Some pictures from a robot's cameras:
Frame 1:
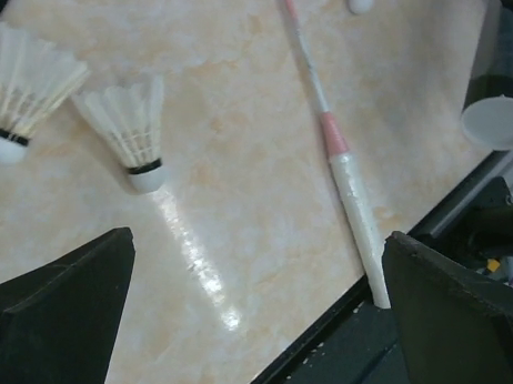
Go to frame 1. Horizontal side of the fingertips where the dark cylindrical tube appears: right
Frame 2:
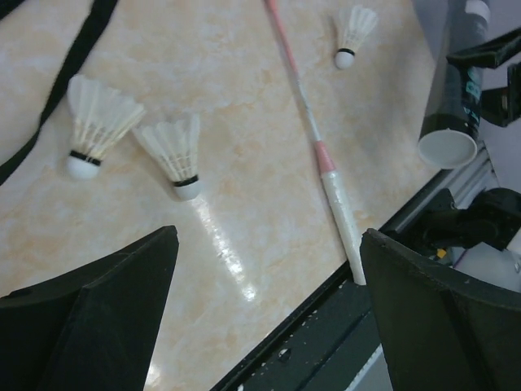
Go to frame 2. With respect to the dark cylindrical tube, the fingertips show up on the left side of the frame.
